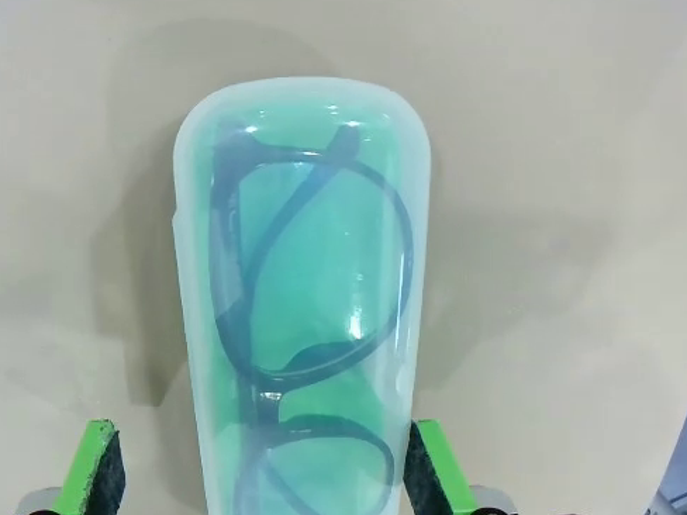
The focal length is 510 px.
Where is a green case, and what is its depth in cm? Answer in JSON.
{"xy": [297, 315], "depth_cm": 11.4}
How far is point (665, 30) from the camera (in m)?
0.128
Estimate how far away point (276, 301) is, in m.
0.112
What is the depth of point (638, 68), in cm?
13.3
